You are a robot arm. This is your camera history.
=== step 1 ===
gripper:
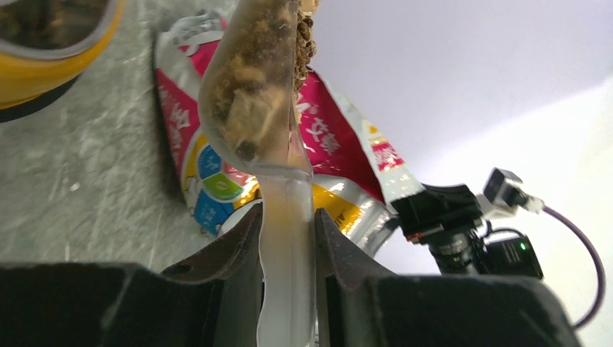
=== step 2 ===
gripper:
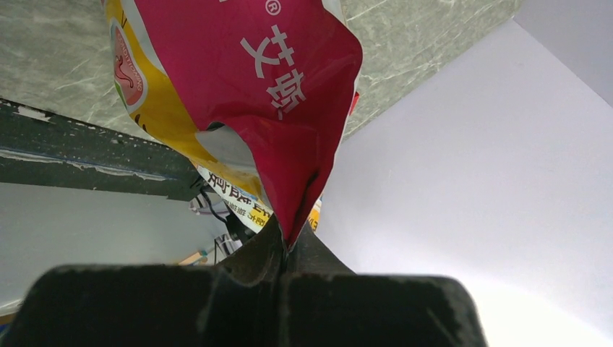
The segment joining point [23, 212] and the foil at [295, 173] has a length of 0.503 m.
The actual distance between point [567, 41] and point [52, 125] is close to 0.950 m.
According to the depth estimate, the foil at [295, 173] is 0.114 m from the camera.
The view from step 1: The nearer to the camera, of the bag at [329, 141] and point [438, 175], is the bag at [329, 141].
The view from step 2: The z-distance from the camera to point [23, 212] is 0.428 m.
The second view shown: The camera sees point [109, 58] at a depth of 0.314 m.
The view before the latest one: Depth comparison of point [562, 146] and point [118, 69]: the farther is point [562, 146].
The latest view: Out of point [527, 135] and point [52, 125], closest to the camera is point [52, 125].
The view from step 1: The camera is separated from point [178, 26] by 0.321 m.
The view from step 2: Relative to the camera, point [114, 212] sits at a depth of 0.548 m.
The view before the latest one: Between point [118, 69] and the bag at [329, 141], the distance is 0.212 m.
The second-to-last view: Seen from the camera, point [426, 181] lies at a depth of 0.841 m.
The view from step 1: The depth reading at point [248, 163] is 0.131 m.
